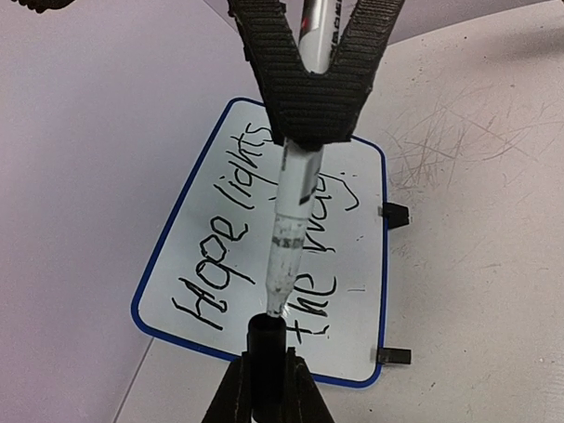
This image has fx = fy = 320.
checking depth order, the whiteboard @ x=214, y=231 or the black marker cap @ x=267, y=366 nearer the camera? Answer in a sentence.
Between the whiteboard @ x=214, y=231 and the black marker cap @ x=267, y=366, the one closer to the camera is the black marker cap.

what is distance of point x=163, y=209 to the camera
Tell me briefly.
Point x=163, y=209 appears at a camera distance of 642 millimeters.

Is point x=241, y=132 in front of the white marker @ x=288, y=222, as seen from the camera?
Nope

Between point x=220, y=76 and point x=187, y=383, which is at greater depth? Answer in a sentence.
Seen from the camera, of point x=220, y=76 and point x=187, y=383 the further one is point x=220, y=76.

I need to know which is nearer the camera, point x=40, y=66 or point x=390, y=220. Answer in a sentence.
Of point x=40, y=66 and point x=390, y=220, the shallower in depth is point x=390, y=220.

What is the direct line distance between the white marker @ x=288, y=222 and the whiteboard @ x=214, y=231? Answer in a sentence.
A straight line from the white marker @ x=288, y=222 to the whiteboard @ x=214, y=231 would be 201 millimeters long.

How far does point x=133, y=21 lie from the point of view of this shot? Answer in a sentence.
Relative to the camera, point x=133, y=21 sits at a depth of 566 millimeters.

